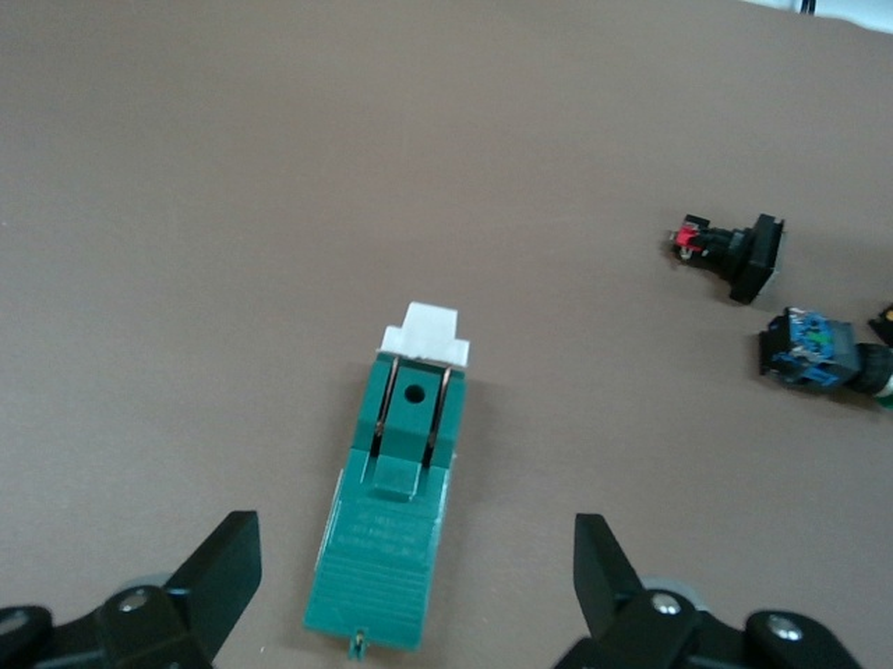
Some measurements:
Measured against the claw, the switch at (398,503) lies left.
